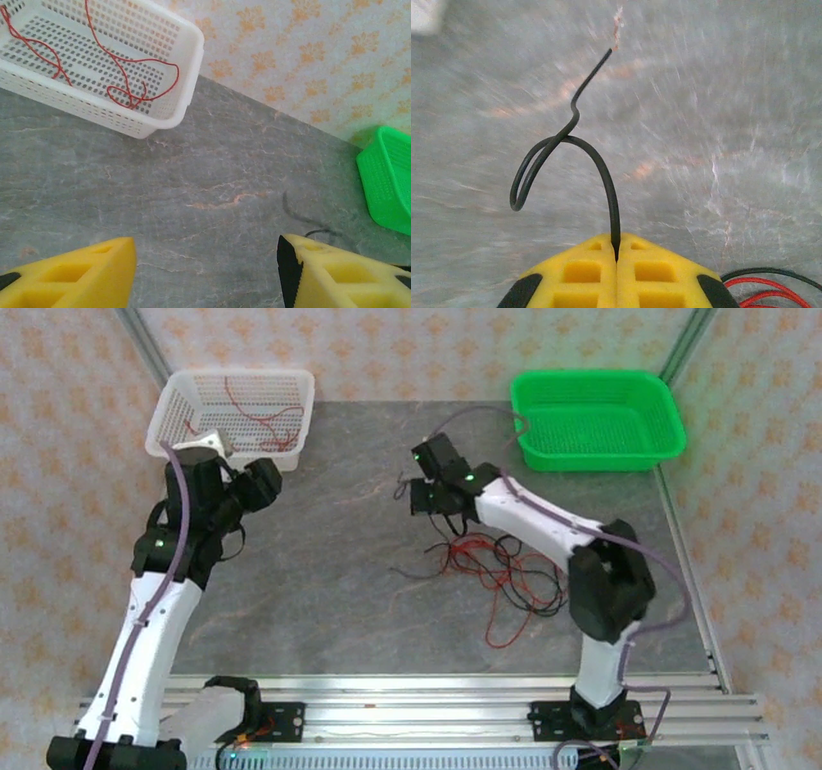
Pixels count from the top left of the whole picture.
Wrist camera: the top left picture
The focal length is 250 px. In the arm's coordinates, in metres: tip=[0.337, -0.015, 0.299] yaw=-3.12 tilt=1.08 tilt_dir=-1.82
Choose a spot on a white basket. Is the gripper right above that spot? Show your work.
White basket: pixel (186, 96)
Going straight down, the gripper lands at: (106, 292)
Gap right in the picture ≈ 0.054 m
Gap up in the picture ≈ 0.257 m
Picture right, in the arm's axes = (cos(yaw), sin(yaw)) = (cos(-3.12), sin(-3.12)) = (-1.000, -0.022)
Picture up, in the arm's axes = (-sin(yaw), cos(yaw)) = (0.022, -1.000)
Move = gap right · picture right + gap up · picture up = 0.054 · (-1.000, -0.022) + 0.257 · (0.022, -1.000) = (-0.048, -0.258) m
Target = tip + move = (0.337, -0.015) + (-0.048, -0.258) = (0.289, -0.273) m
Length of the move = √((-0.048)² + (-0.258)²) = 0.262 m
Lined up (within 0.02 m)? 0.262 ≥ 0.02, so no
